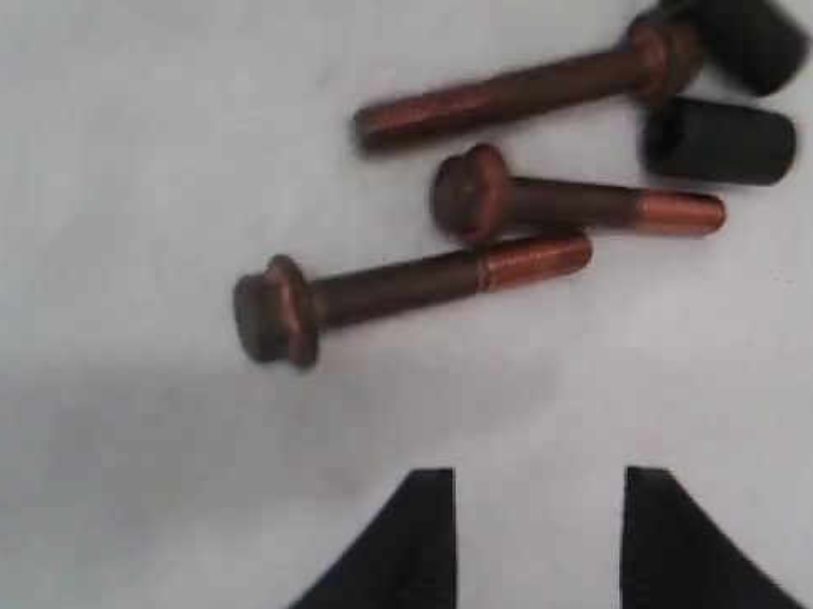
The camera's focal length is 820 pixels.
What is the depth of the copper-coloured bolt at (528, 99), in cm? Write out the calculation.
Physical span ≈ 7.4 cm
Edges: (372, 151), (699, 43)
Apparent span = √((699 − 372)² + (151 − 43)²) = 344 px
Distance from the camera = focal length × physical span ÷ apparent span = 820 × 7.4 ÷ 344 = 17.6 cm
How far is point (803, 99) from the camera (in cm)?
21.0
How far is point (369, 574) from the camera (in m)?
0.087
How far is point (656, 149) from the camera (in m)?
0.183
